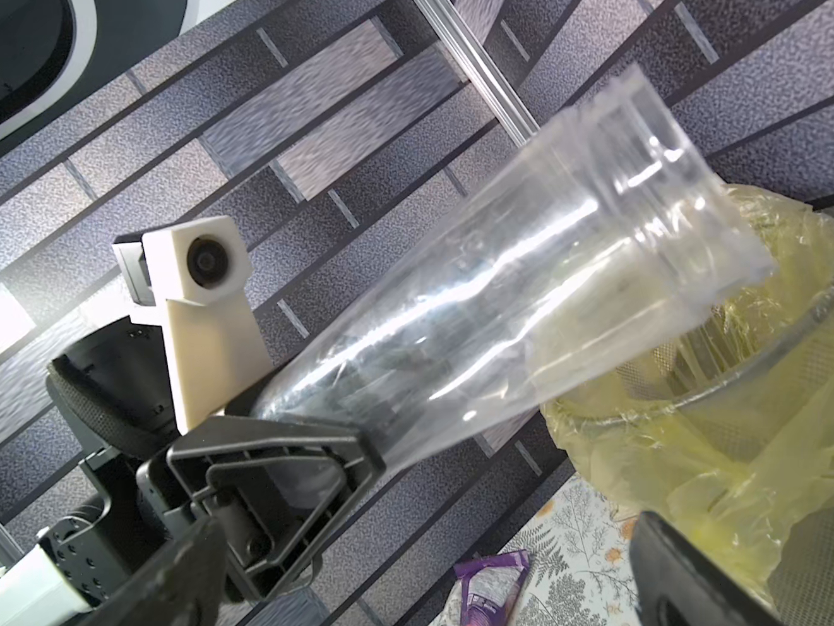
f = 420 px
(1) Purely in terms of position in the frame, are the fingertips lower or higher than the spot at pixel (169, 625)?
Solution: Higher.
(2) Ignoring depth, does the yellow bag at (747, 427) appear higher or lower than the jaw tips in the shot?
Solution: Higher.
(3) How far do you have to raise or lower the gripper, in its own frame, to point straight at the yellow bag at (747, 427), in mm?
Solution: Down by 82mm.
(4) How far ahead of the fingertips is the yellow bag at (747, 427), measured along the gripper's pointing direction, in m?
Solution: 0.123m.
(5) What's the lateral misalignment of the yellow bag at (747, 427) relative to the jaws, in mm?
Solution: Right by 182mm.
